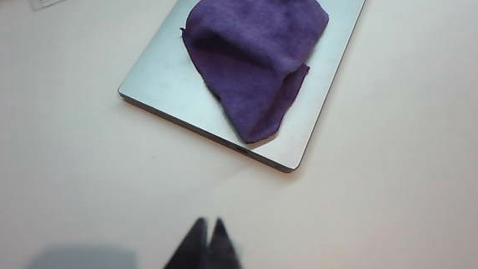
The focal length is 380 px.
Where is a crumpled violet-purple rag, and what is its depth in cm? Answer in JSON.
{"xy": [255, 45], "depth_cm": 40.7}
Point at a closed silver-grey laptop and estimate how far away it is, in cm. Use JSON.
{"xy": [351, 21], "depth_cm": 49.8}
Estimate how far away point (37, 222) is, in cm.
40.3
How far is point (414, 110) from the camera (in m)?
0.468
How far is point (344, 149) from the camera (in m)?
0.445
